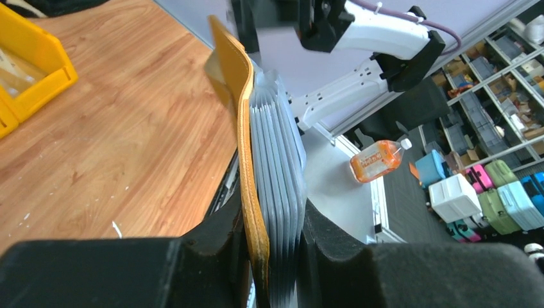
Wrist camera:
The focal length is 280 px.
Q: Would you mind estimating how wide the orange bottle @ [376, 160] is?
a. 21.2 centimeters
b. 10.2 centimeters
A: b
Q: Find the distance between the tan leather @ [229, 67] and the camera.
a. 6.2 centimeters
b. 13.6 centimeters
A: b
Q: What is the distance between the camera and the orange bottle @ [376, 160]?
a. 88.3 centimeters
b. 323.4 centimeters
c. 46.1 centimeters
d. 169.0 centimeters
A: a
